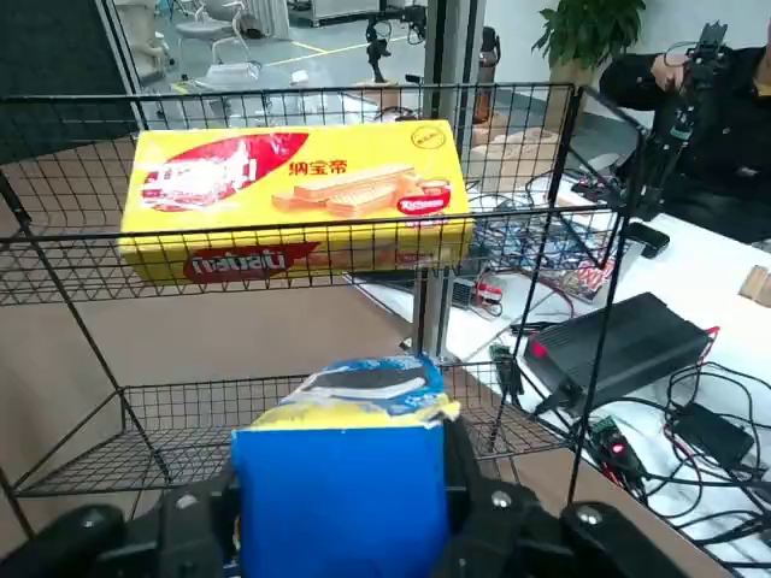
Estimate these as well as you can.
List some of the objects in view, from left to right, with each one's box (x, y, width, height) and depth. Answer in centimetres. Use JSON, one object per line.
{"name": "yellow wafer box", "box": [119, 120, 353, 164], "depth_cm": 26.7}
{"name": "black power supply box", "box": [355, 270, 121, 39], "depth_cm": 78.1}
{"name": "black power supply box", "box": [524, 293, 186, 121], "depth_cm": 67.5}
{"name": "green potted plant", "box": [532, 0, 114, 126], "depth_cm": 294.8}
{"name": "black power adapter", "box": [671, 402, 83, 69], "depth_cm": 60.8}

